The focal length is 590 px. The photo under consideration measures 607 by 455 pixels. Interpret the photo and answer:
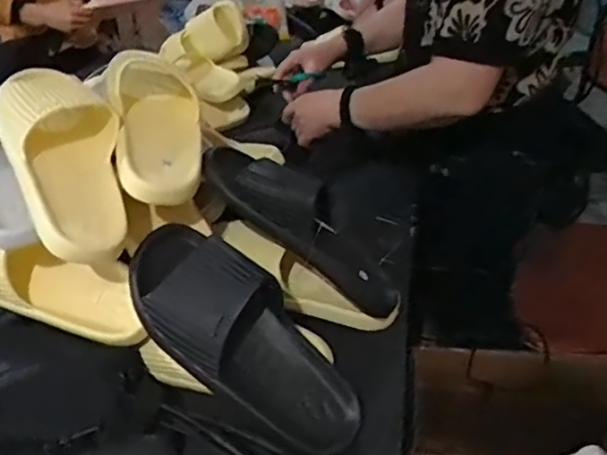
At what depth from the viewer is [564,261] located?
1.22m

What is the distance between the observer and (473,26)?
736 millimetres

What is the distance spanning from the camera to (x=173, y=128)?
65.0 cm

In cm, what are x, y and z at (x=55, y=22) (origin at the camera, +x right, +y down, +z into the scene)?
(-66.9, -55.3, 159.9)

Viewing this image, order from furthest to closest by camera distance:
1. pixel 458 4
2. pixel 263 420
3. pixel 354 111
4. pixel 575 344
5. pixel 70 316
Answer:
pixel 575 344
pixel 354 111
pixel 458 4
pixel 70 316
pixel 263 420

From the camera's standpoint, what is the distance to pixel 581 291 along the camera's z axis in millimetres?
1222

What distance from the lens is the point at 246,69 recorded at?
4.312ft

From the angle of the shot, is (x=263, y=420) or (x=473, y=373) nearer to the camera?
(x=263, y=420)

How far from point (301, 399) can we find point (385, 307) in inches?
6.90

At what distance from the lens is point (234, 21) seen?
1.27 meters

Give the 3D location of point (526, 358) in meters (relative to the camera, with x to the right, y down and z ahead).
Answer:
(0.428, 0.251, 1.134)

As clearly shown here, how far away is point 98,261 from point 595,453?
0.44 m

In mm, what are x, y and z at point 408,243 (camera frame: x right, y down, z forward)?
(160, 24, 897)

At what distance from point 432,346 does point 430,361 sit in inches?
1.22

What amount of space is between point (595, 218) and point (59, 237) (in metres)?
2.23

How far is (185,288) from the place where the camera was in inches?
22.15

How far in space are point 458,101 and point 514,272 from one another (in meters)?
0.50

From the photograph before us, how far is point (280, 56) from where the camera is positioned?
1.55 meters

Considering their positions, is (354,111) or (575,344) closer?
(354,111)

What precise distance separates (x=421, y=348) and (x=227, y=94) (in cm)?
67.2

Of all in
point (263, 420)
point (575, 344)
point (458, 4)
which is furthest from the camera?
point (575, 344)

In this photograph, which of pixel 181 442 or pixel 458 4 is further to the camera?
pixel 458 4

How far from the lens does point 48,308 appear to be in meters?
0.61
